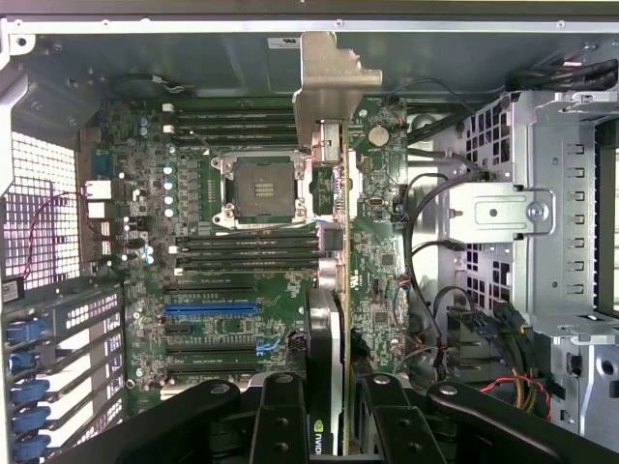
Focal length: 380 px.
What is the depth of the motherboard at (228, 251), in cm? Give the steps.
Real span ~ 28.8 cm
Edge pixels: (109, 258), (400, 242)
Span in pixels = sqrt((400 - 109)**2 + (258 - 242)**2) = 291 px
Distance from the camera = focal length * real span / span in pixels = 380 * 28.8 / 291 = 37.6 cm
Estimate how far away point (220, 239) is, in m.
0.375
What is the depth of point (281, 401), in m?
0.092
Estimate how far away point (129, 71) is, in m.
0.304
